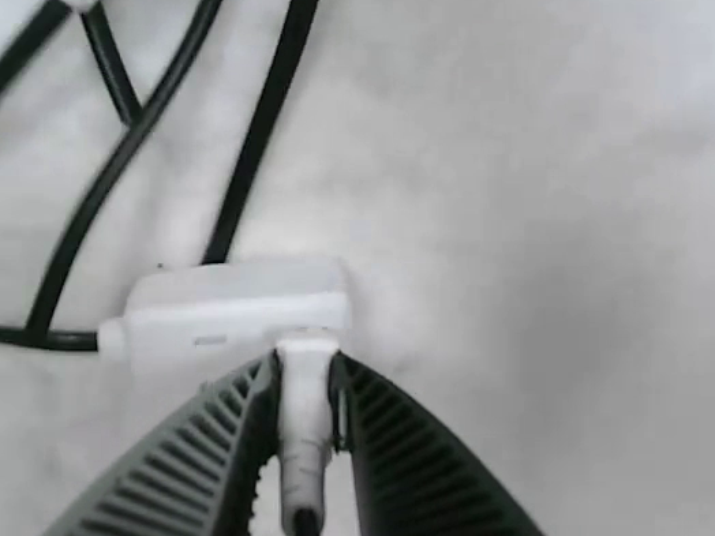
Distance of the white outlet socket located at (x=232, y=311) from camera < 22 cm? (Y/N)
Y.
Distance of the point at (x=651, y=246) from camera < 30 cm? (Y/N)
Y.
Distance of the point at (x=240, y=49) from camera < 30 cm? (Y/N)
Y.
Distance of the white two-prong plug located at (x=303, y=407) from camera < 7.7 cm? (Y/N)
N.
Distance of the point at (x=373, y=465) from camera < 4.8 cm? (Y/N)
N.
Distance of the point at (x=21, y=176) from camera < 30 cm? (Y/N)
Y.
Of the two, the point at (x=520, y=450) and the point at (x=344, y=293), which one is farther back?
The point at (x=520, y=450).
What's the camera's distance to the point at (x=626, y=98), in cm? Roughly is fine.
13 cm.
